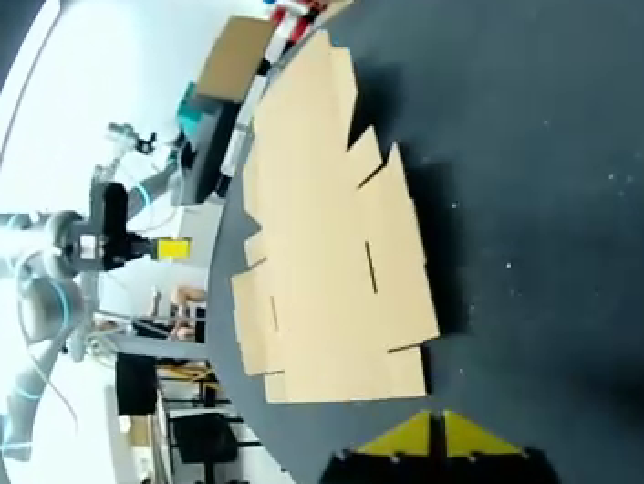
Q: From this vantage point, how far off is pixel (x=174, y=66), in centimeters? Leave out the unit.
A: 294.2
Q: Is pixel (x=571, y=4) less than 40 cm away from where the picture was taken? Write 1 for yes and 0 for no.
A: 1
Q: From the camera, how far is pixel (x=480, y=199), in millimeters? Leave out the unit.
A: 246
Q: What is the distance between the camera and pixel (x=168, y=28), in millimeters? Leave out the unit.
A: 2841
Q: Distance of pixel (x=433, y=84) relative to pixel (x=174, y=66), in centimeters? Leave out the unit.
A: 330.0
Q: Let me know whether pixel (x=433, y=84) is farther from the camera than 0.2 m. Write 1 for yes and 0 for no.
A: 1
